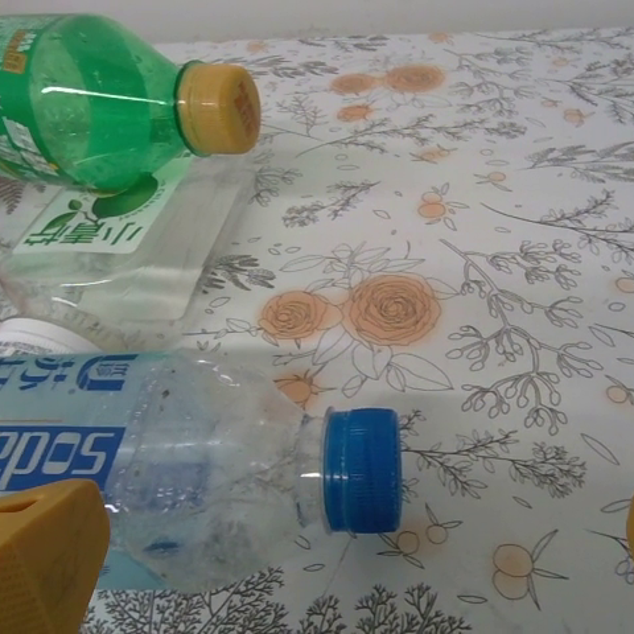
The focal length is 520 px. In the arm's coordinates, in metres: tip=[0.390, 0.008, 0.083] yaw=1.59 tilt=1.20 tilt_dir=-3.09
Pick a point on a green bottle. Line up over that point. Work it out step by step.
Green bottle: at (62, 99)
Going straight down, the gripper lands at: (388, 603)
Error right in the image ≈ -0.099 m
Error up in the image ≈ 0.132 m
Image right, in the arm's axes = (cos(yaw), sin(yaw)) = (cos(1.59), sin(1.59)) = (-0.019, 1.000)
Image up, in the arm's axes = (-sin(yaw), cos(yaw)) = (-1.000, -0.019)
Move = error right × image right + error up × image up = -0.099 × (-0.019, 1.000) + 0.132 × (-1.000, -0.019) = (-0.130, -0.102) m
New position = tip + move = (0.390, 0.008) + (-0.130, -0.102) = (0.260, -0.094) m
Length of the move = √((-0.130)² + (-0.102)²) = 0.165 m
Lined up already (within 0.02 m)? 0.165 ≥ 0.02, so no
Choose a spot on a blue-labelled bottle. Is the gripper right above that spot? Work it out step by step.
Blue-labelled bottle: at (211, 469)
Going straight down, the gripper lands at: (388, 603)
Error right in the image ≈ -0.038 m
Error up in the image ≈ 0.018 m
Image right, in the arm's axes = (cos(yaw), sin(yaw)) = (cos(1.59), sin(1.59)) = (-0.019, 1.000)
Image up, in the arm's axes = (-sin(yaw), cos(yaw)) = (-1.000, -0.019)
Move = error right × image right + error up × image up = -0.038 × (-0.019, 1.000) + 0.018 × (-1.000, -0.019) = (-0.017, -0.038) m
New position = tip + move = (0.390, 0.008) + (-0.017, -0.038) = (0.373, -0.030) m
Length of the move = √((-0.017)² + (-0.038)²) = 0.042 m
Lined up (within 0.02 m)? 0.042 ≥ 0.02, so no
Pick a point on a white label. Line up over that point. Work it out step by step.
White label: at (82, 221)
Going straight down, the gripper lands at: (388, 603)
Error right in the image ≈ -0.113 m
Error up in the image ≈ 0.126 m
Image right, in the arm's axes = (cos(yaw), sin(yaw)) = (cos(1.59), sin(1.59)) = (-0.019, 1.000)
Image up, in the arm's axes = (-sin(yaw), cos(yaw)) = (-1.000, -0.019)
Move = error right × image right + error up × image up = -0.113 × (-0.019, 1.000) + 0.126 × (-1.000, -0.019) = (-0.124, -0.115) m
New position = tip + move = (0.390, 0.008) + (-0.124, -0.115) = (0.266, -0.107) m
Length of the move = √((-0.124)² + (-0.115)²) = 0.169 m
Lined up already (within 0.02 m)? 0.169 ≥ 0.02, so no
